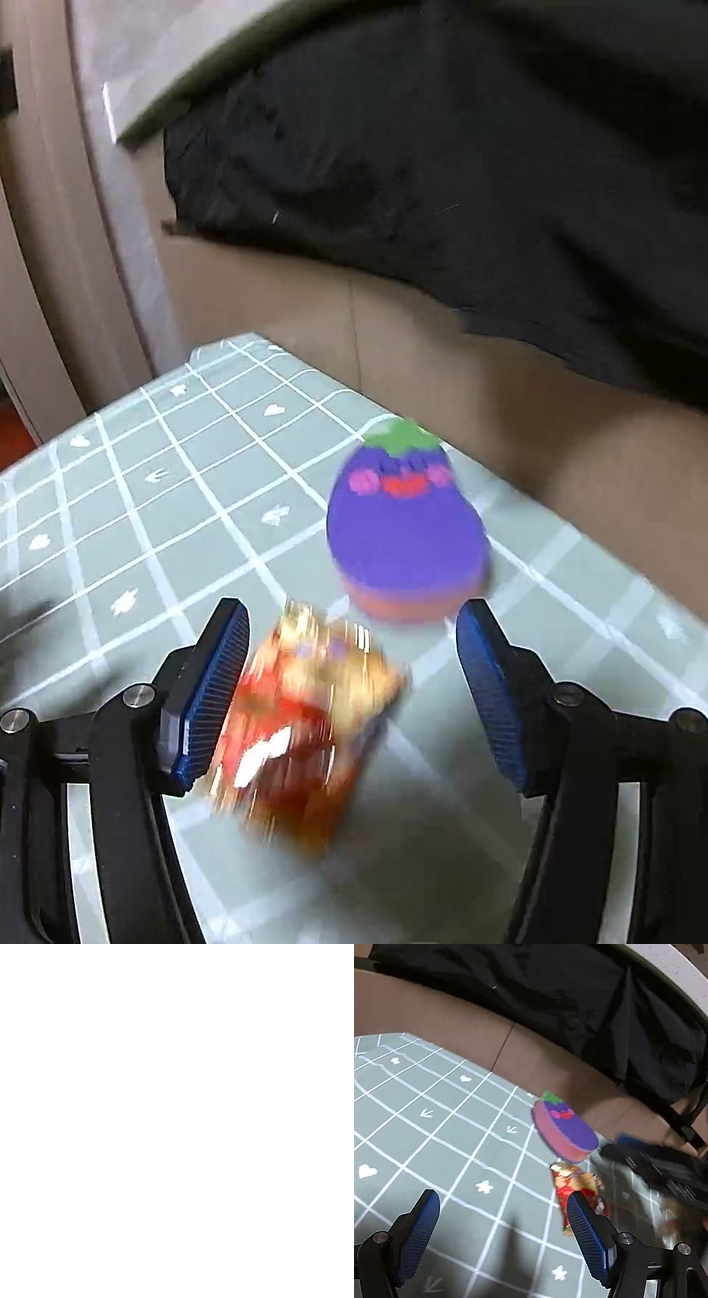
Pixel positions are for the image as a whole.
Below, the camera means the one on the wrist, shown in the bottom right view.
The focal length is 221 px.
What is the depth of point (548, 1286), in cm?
14.8
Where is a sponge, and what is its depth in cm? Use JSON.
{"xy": [563, 1132], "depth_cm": 26.0}
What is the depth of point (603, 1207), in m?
0.23
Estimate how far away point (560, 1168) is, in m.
0.25
